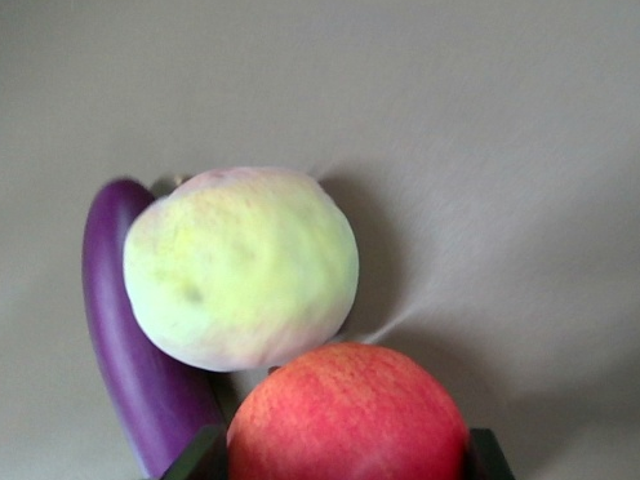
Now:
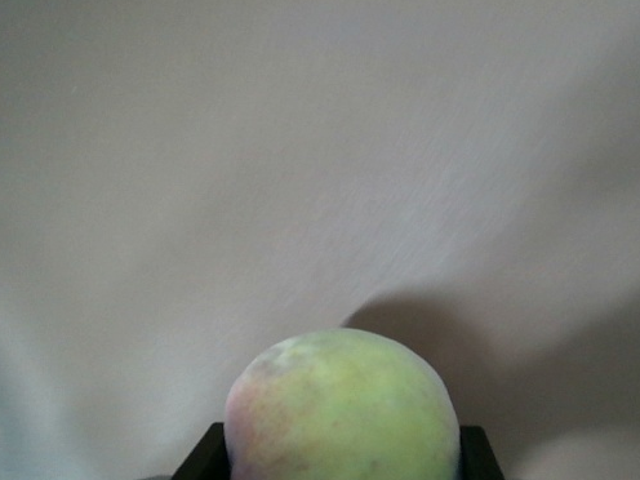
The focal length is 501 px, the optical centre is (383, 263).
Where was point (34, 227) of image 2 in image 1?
[17, 134]
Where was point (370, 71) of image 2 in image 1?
[334, 0]
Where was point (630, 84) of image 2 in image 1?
[532, 15]
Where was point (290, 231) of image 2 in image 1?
[254, 135]
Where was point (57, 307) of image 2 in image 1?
[28, 210]
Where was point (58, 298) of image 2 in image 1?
[31, 201]
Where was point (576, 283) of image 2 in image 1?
[485, 175]
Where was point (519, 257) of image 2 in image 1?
[441, 154]
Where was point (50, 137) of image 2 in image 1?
[46, 52]
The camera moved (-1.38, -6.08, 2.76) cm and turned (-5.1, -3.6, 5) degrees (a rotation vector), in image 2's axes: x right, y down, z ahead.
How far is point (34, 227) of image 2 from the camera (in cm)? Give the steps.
Match in image 1: (17, 134)
Lens distortion: small
With the camera's turn undone = (17, 134) rotated by (5.1, 3.6, -5) degrees = (44, 123)
Parallax in y = 123 - 227 = -104 px
Pixels from centre = 123 - 263 = -140 px
Depth = (focal length × move down - pixels from centre × move ahead) / parallax = (501 × (-6.08) - (-140) × 2.76) / (-104) = (-3046.08 - (-386.4)) / (-104) = -2659.68 / (-104) = 25.6 cm
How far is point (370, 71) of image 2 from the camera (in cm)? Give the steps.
Match in image 1: (334, 0)
Lens distortion: small
With the camera's turn undone = (334, 0) rotated by (5.1, 3.6, -5) degrees = (338, -54)
Parallax in y = -54 - 71 = -125 px
Pixels from centre = -54 - 263 = -317 px
Depth = (focal length × move down - pixels from centre × move ahead) / parallax = (501 × (-6.08) - (-317) × 2.76) / (-125) = (-3046.08 - (-874.92)) / (-125) = -2171.16 / (-125) = 17.4 cm
